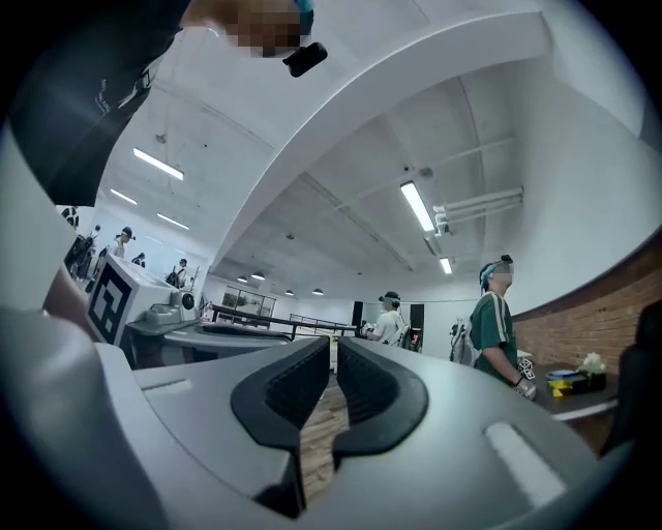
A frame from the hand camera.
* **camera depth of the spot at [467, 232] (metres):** 2.7
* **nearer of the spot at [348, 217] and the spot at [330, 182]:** spot at [330, 182]
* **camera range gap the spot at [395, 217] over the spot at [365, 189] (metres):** 0.5
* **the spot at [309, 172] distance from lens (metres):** 2.5
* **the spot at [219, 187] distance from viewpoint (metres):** 3.1
